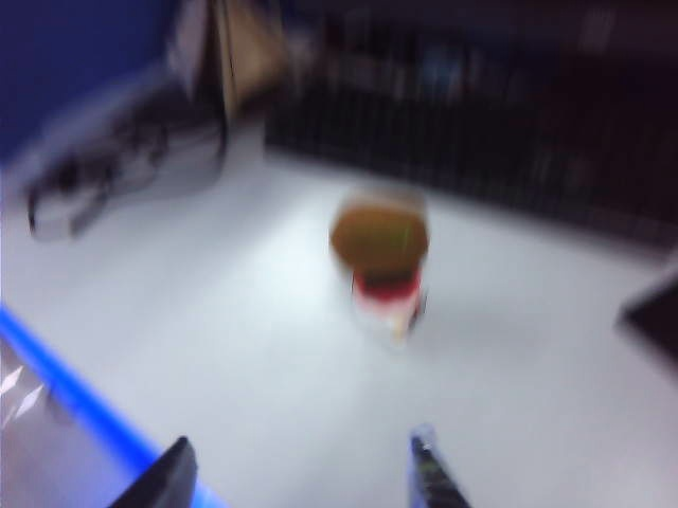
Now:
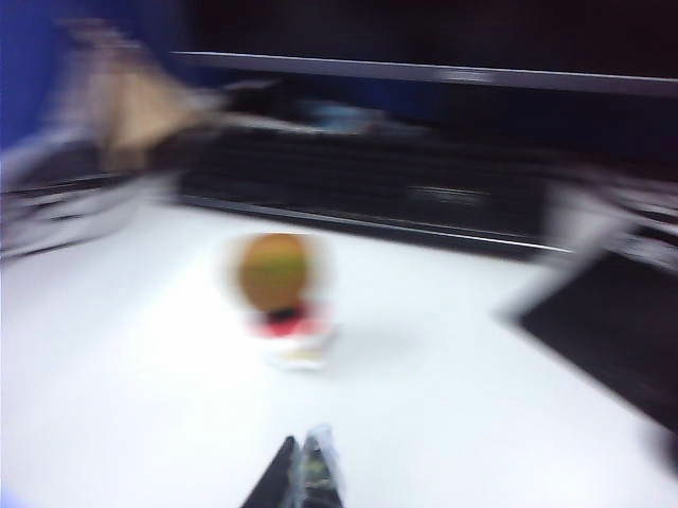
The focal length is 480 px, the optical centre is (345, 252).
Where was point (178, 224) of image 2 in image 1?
[273, 176]
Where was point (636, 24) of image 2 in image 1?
out of view
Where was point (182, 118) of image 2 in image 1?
[283, 66]
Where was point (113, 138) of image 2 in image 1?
[216, 84]
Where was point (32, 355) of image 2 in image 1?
[141, 292]
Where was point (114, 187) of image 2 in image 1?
[214, 133]
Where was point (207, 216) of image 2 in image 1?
[301, 170]
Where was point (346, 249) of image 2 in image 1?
[441, 217]
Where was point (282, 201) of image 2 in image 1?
[378, 161]
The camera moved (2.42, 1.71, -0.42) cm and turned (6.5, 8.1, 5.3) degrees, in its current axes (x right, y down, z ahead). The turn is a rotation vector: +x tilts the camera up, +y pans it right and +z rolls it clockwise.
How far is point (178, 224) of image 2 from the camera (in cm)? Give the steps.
In image 1: (273, 176)
Lens distortion: small
With the camera's turn undone = (273, 176) rotated by (-6.5, -8.1, -5.3) degrees = (198, 240)
Shift in x = 198 - 178 = 20 px
Pixels from centre = 198 - 345 = -147 px
Depth = (focal length * move right - pixels from centre * move ahead) / shift = (480 * 2.42 - (-147) * (-0.42)) / 20 = (1161.6 - 61.74) / 20 = 1099.86 / 20 = 55.0 cm
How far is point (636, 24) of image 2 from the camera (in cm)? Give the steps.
In image 1: out of view, so can't triangulate
Estimated depth ~ 40.1 cm
